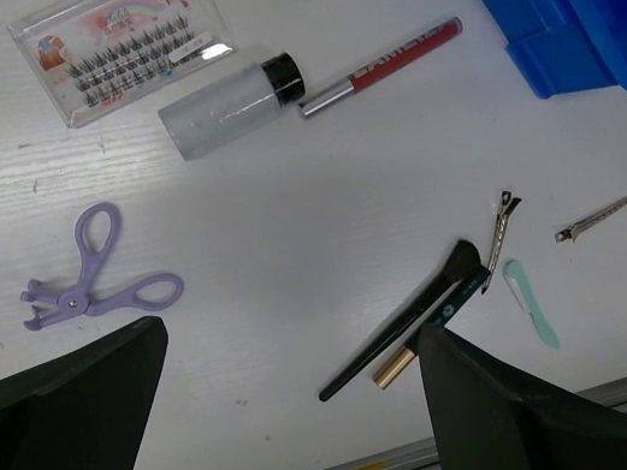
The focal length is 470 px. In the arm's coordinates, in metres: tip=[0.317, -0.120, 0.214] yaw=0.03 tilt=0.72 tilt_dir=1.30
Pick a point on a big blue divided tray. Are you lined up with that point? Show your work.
Big blue divided tray: at (579, 37)
Spot straight below the gripper: (229, 245)
Gap right in the picture ≈ 0.212 m
Gap up in the picture ≈ 0.137 m
Picture right, in the arm's axes = (cos(yaw), sin(yaw)) = (cos(0.03), sin(0.03)) = (1.000, 0.030)
Picture up, in the arm's axes = (-sin(yaw), cos(yaw)) = (-0.030, 1.000)
Move = gap right × picture right + gap up × picture up = 0.212 × (1.000, 0.030) + 0.137 × (-0.030, 1.000) = (0.208, 0.143) m
Goal = tip + move = (0.317, -0.120) + (0.208, 0.143) = (0.525, 0.023) m
Distance to move = √(0.208² + 0.143²) = 0.252 m
Lined up (within 0.02 m)? 0.252 ≥ 0.02, so no
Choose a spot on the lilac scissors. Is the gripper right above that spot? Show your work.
Lilac scissors: at (74, 302)
Spot straight below the gripper: (229, 245)
Gap right in the picture ≈ -0.107 m
Gap up in the picture ≈ -0.036 m
Picture right, in the arm's axes = (cos(yaw), sin(yaw)) = (cos(0.03), sin(0.03)) = (1.000, 0.030)
Picture up, in the arm's axes = (-sin(yaw), cos(yaw)) = (-0.030, 1.000)
Move = gap right × picture right + gap up × picture up = -0.107 × (1.000, 0.030) + (-0.036) × (-0.030, 1.000) = (-0.106, -0.039) m
Goal = tip + move = (0.317, -0.120) + (-0.106, -0.039) = (0.211, -0.159) m
Distance to move = √((-0.106)² + (-0.039)²) = 0.113 m
Lined up (within 0.02 m)? 0.113 ≥ 0.02, so no
